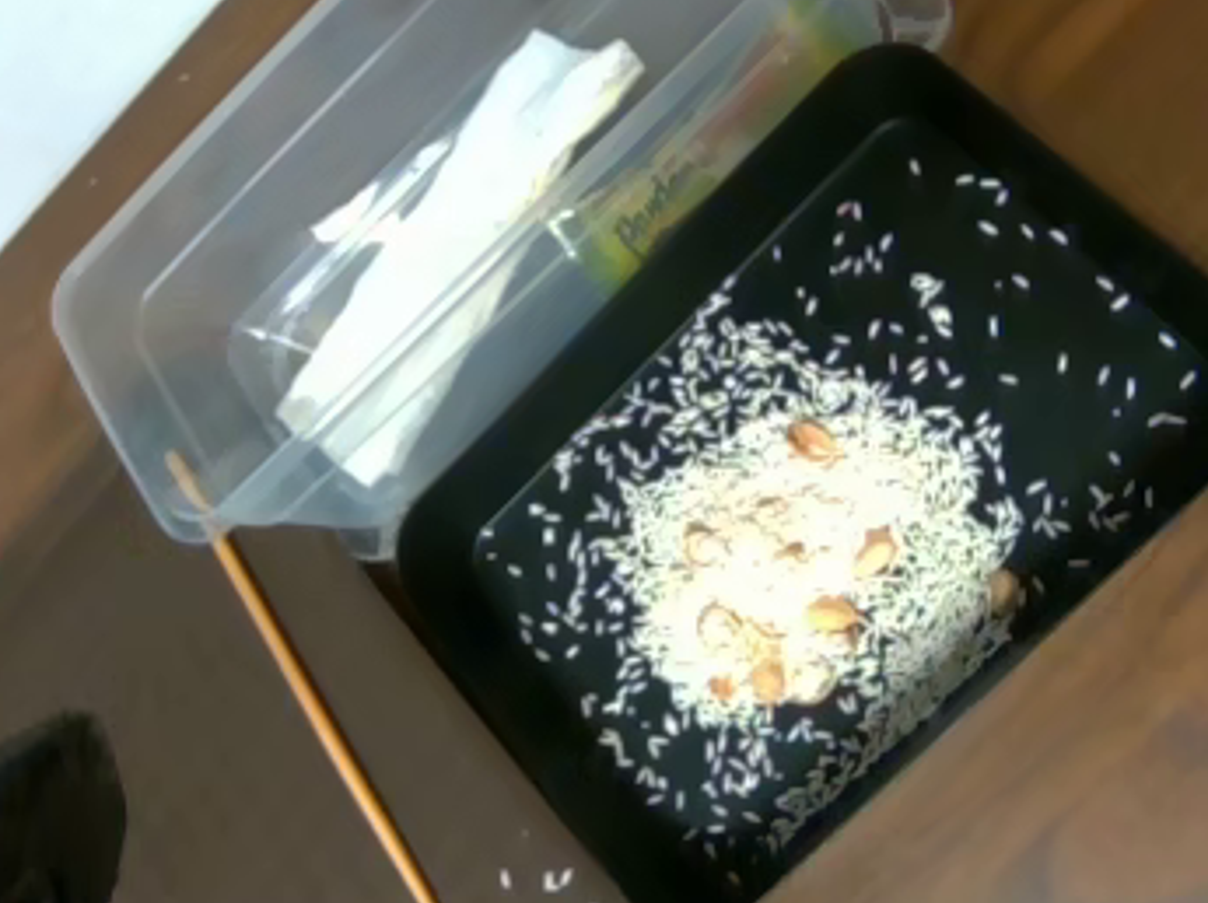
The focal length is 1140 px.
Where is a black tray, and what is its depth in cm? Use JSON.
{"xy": [1171, 355], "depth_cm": 37.8}
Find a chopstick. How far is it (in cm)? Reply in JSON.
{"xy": [281, 649], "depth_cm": 47.6}
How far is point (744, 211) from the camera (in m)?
0.425
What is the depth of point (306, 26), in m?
0.444
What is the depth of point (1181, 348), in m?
0.377
